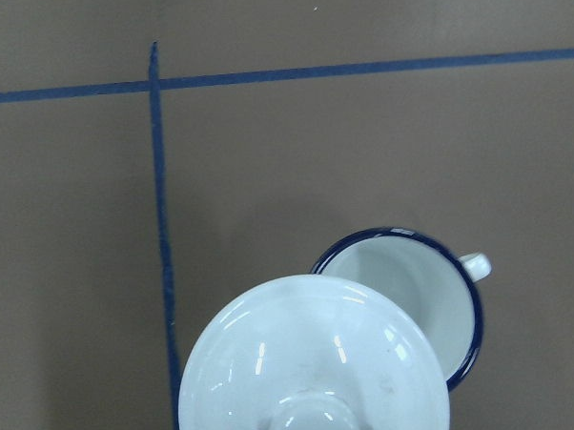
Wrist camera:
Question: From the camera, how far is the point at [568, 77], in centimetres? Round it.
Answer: 39 cm

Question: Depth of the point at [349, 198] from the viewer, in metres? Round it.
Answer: 0.38 m

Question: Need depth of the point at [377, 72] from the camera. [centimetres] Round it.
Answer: 39 cm

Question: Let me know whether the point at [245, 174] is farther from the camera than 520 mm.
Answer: no

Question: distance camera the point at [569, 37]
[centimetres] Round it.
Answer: 40 cm

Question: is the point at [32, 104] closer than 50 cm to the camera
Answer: yes

